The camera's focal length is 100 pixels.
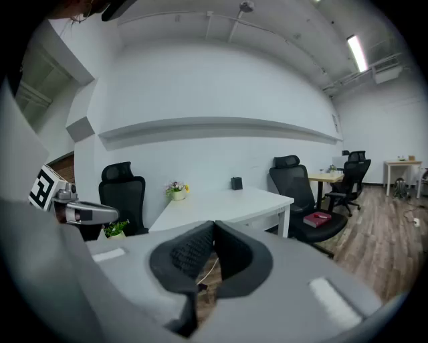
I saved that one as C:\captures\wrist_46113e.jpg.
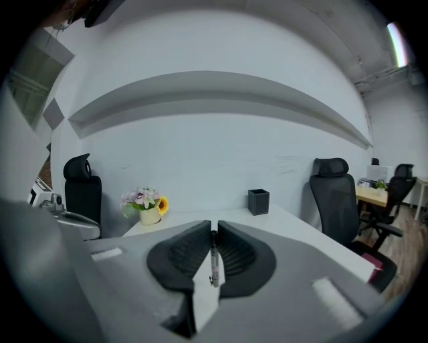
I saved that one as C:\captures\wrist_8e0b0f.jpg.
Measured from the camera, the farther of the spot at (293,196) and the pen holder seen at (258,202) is the spot at (293,196).
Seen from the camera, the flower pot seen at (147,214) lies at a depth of 40.7 centimeters.
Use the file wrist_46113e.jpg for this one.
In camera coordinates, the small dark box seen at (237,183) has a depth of 97.2 centimeters.
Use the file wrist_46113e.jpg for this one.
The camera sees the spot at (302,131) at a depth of 140.8 centimeters.
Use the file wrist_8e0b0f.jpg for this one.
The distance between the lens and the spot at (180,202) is 54.8 centimeters.
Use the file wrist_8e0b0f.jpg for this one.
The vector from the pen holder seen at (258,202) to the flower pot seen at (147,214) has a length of 54.2 centimeters.
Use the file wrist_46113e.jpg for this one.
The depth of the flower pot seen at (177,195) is 82.4 centimeters.
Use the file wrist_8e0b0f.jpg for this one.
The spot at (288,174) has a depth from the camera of 61.1 centimeters.
